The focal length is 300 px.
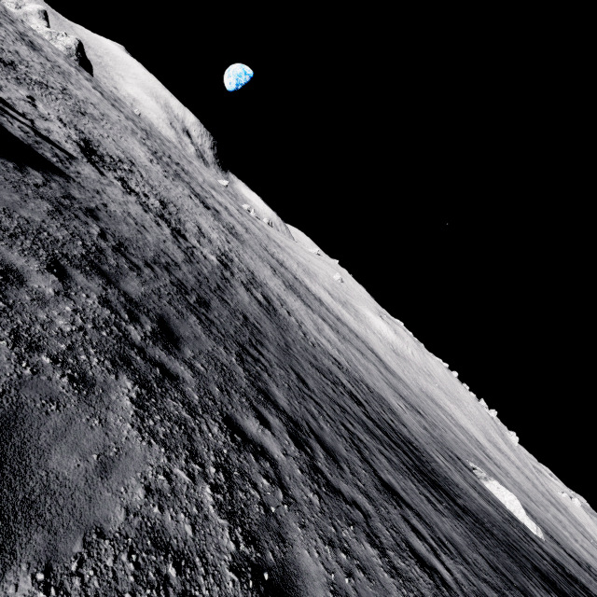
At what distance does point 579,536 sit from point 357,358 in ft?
205

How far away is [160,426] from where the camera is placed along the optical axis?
3.34m

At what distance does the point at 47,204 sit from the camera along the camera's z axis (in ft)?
22.4

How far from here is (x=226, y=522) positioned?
9.41 ft

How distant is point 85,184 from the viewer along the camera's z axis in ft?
38.4

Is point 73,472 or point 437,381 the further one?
point 437,381

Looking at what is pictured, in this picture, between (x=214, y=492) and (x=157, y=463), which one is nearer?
(x=157, y=463)

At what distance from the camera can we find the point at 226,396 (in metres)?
5.14

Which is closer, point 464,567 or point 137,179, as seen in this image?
point 464,567

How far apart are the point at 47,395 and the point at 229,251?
77.5ft

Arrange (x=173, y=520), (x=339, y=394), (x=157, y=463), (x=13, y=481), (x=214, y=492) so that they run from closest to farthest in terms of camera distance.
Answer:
(x=13, y=481), (x=173, y=520), (x=157, y=463), (x=214, y=492), (x=339, y=394)

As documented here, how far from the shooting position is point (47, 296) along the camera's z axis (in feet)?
12.7

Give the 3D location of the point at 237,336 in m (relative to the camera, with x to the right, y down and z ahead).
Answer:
(-1.88, 1.16, 9.16)

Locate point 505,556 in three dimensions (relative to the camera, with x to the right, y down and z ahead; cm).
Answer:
(704, 879, 1017)

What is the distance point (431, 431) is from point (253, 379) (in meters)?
28.1

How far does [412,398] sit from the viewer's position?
3916 cm

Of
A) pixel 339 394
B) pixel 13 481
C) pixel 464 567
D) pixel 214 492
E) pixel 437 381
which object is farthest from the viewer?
pixel 437 381

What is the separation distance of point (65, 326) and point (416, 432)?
23.8 meters

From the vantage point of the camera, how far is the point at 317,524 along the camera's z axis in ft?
12.9

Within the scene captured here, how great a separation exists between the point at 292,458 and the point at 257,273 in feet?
75.9

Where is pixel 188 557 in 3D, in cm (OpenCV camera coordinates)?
(-85, 202, 233)

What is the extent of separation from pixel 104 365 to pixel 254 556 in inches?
102

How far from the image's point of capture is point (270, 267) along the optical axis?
38562mm
